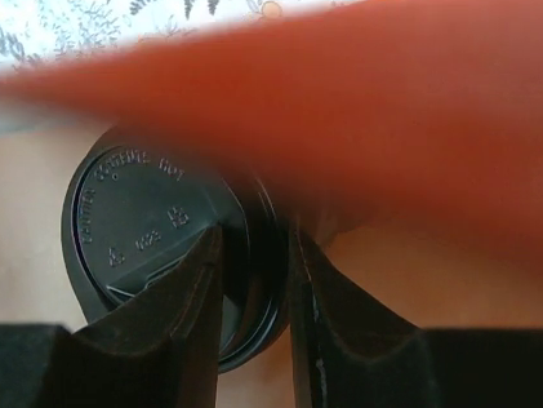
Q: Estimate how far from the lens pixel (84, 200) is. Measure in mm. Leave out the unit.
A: 168
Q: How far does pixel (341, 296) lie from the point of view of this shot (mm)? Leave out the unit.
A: 93
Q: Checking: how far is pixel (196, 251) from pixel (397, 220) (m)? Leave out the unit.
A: 0.13
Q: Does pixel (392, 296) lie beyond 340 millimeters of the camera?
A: nope
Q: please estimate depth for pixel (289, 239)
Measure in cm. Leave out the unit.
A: 14
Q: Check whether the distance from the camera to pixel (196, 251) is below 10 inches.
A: yep
